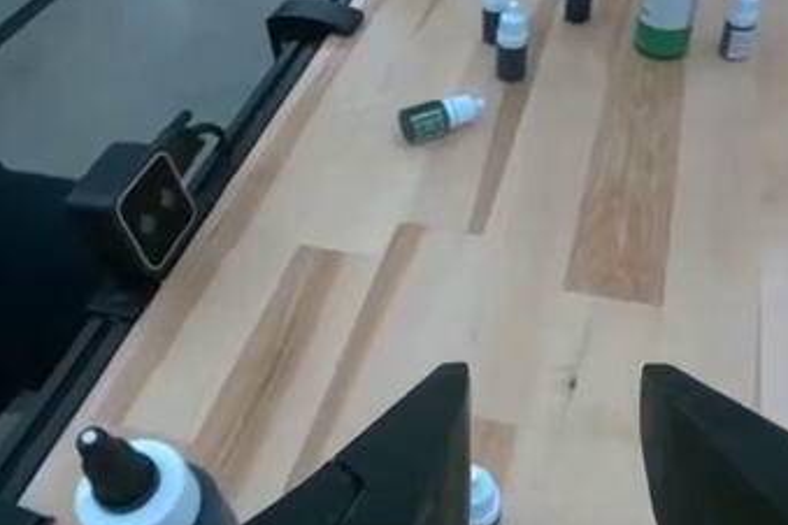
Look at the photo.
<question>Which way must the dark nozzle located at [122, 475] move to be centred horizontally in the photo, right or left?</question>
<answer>right</answer>
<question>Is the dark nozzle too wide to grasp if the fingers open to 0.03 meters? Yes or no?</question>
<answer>no</answer>
